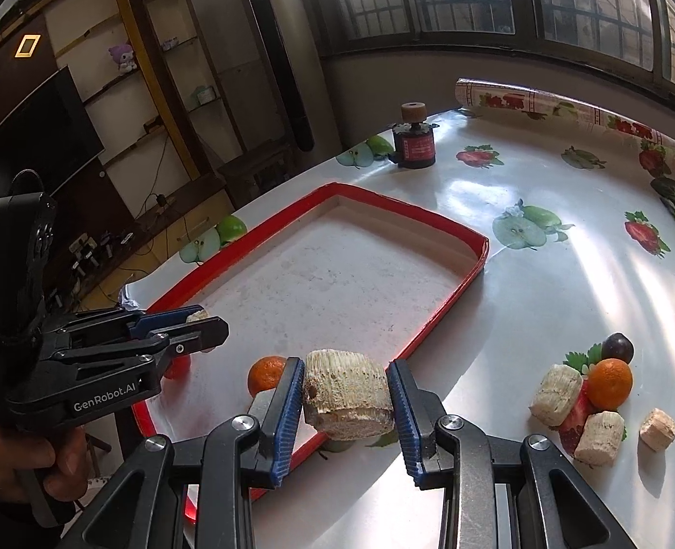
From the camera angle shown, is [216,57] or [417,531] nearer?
[417,531]

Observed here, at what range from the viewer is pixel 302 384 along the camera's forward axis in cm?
10.6

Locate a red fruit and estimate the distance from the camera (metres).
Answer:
[179, 365], 0.211 metres

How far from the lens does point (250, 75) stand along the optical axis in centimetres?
162.2

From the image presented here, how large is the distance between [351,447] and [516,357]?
131 millimetres

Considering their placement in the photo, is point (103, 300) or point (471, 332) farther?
point (103, 300)

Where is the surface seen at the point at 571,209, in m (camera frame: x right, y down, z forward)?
(0.276, -0.082, 0.270)

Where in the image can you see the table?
(556,256)

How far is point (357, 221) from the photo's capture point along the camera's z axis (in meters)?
0.33

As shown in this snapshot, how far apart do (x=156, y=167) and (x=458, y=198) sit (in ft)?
6.67

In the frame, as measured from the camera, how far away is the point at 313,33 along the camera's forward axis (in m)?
1.52

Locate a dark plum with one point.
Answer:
(617, 347)

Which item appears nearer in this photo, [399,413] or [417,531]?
[399,413]

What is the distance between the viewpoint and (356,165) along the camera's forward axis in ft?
1.38

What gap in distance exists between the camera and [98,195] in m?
1.46

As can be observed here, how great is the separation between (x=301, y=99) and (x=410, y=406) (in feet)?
6.51

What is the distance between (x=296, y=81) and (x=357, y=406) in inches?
77.25

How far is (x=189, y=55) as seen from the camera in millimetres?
1353

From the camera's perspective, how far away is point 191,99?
154.5 centimetres

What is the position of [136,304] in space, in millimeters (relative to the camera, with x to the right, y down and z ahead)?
(-243, 33, 301)
